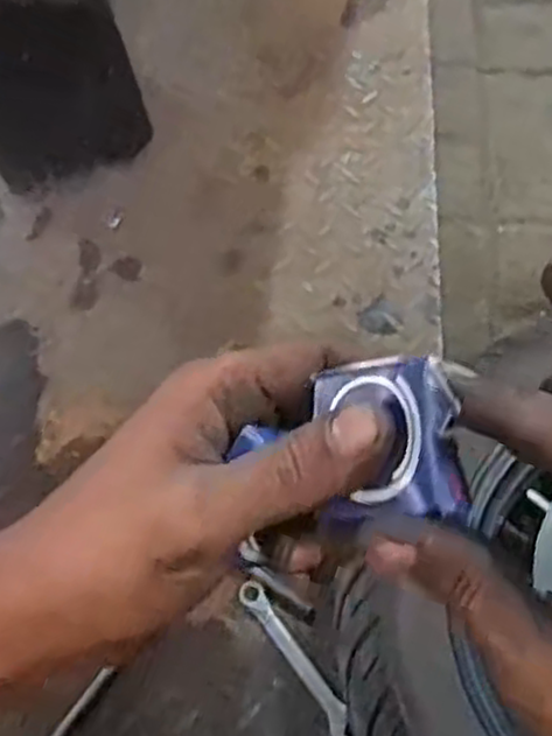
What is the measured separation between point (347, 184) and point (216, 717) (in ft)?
1.600

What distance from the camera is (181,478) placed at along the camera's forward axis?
0.756 feet

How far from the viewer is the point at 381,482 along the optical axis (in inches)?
8.98

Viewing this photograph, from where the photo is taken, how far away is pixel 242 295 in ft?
2.628

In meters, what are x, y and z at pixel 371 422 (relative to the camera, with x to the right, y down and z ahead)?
(0.026, 0.014, 0.223)

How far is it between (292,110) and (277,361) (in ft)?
2.216

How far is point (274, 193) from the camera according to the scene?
32.68 inches

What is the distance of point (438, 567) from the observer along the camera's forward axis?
21.8 centimetres

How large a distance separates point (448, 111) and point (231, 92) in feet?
0.754

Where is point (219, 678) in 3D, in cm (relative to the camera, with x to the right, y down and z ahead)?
(-3.8, 22.5, 63.7)

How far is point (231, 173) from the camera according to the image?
841mm

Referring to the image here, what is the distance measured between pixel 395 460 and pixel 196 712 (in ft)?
1.538

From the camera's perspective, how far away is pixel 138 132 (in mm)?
850

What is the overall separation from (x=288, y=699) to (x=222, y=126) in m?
0.546

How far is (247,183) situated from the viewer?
0.836m

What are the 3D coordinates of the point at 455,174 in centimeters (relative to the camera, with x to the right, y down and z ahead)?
(18.3, -19.7, 82.8)

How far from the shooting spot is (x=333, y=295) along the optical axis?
0.786m
